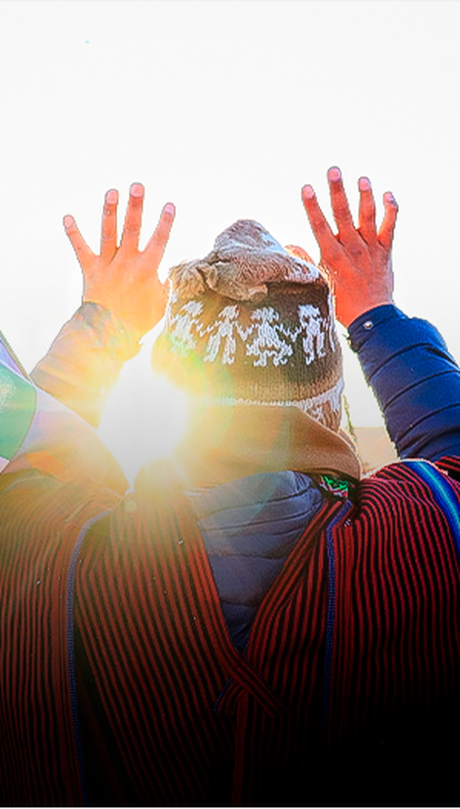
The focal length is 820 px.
Before I do anything, I need to know how wide the knitted hat near x=253, y=326 is. [cm] Leave out the unit. 21.0
